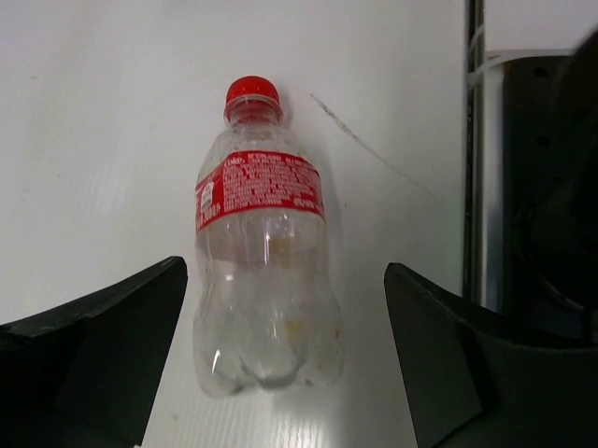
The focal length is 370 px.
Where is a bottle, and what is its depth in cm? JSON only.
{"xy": [268, 322], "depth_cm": 14.5}
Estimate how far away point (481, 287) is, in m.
0.174
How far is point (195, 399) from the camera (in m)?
0.187
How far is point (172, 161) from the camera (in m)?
0.226
